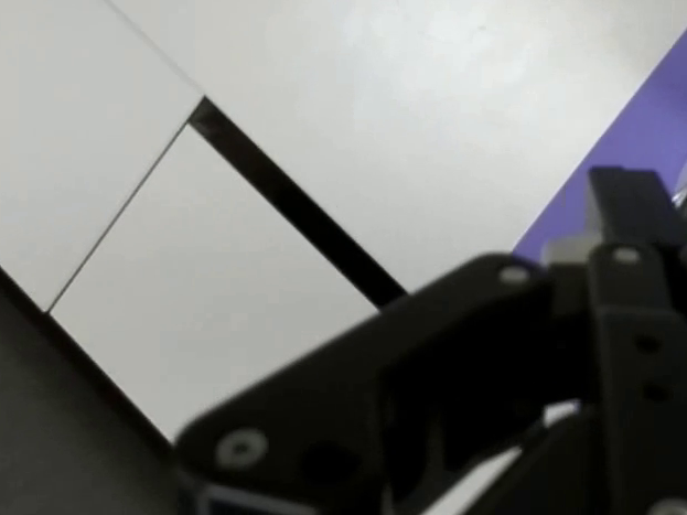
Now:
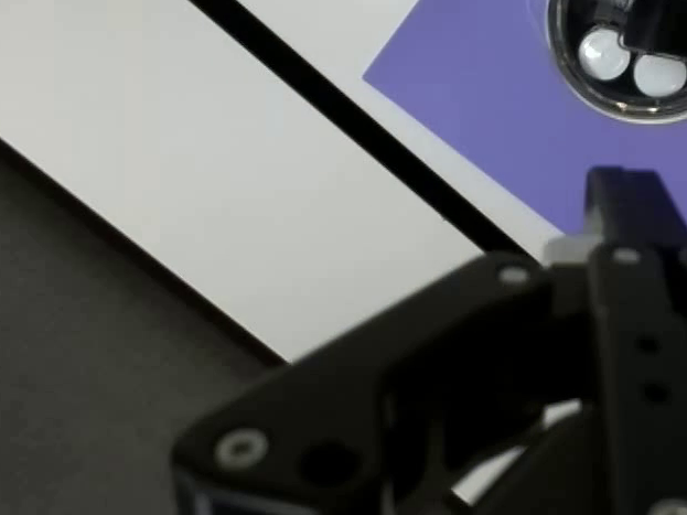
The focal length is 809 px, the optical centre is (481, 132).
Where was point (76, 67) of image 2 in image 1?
[184, 295]
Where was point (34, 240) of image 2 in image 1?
[119, 481]
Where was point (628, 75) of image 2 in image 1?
out of view
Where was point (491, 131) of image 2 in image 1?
hidden
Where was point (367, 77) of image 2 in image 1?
hidden
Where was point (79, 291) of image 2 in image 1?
out of view
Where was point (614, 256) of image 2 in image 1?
on the gripper
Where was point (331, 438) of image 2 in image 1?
on the gripper
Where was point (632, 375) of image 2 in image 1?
on the gripper
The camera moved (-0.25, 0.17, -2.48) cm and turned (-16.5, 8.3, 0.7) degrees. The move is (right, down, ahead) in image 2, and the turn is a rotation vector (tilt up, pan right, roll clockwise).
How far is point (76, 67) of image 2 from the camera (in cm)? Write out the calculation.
Match in image 1: (184, 295)
Lens distortion: small
Without the rotation = (184, 295) rotated by (16.5, -8.3, -0.7) degrees = (49, 67)
Parallax in x = 49 - 76 = -27 px
Pixels from centre = 49 - 481 = -432 px
Depth = (focal length · move right - pixels from centre · move ahead) / parallax = (809 · (-0.25) - (-432) · (-2.48)) / (-27) = (-202.25 - 1071.36) / (-27) = -1273.61 / (-27) = 47.2 cm
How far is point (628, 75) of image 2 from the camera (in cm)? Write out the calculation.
Match in image 1: out of view, so can't triangulate
Depth by eye ≈ 33.6 cm
